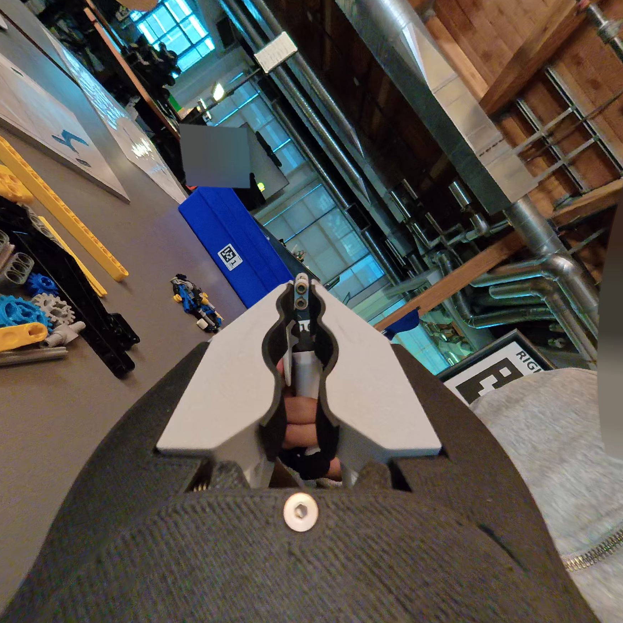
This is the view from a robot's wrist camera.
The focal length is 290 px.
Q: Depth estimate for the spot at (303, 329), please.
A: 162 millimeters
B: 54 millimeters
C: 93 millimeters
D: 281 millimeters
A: D
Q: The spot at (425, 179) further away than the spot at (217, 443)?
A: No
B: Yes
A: B
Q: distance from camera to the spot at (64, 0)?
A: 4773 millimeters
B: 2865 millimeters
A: B
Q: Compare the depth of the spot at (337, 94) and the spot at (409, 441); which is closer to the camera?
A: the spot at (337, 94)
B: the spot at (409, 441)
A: B
